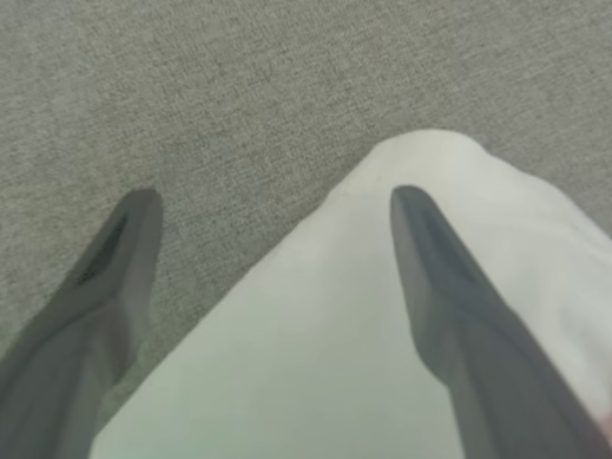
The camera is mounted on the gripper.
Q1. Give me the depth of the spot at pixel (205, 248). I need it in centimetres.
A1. Roughly 14.8cm.

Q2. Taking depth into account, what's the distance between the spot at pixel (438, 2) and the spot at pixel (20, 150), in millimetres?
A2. Looks like 129mm.

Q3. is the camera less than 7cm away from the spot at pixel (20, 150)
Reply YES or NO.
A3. NO

